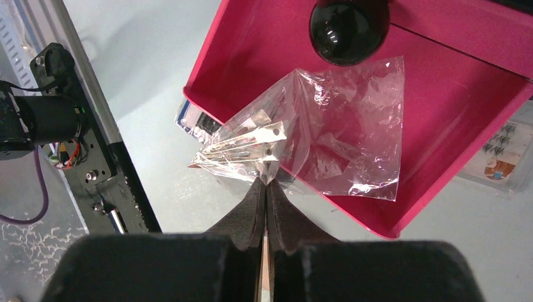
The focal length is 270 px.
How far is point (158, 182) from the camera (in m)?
0.357
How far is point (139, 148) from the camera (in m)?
0.357
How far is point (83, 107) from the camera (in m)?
0.368
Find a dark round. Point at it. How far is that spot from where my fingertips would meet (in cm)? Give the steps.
Where the fingertips would meet: pixel (266, 182), depth ≈ 14.9 cm
Dark round: pixel (350, 23), depth ≈ 9.8 cm
Ahead = object depth − fingertip depth = 9.8 − 14.9 = -5.1 cm
Right of the fingertips ≈ 3.1 cm
Down from the fingertips ≈ -6.3 cm
Total distance = √(ahead² + right² + down²) = √((-5.1)² + 3.1² + (-6.3)²) = 8.7 cm
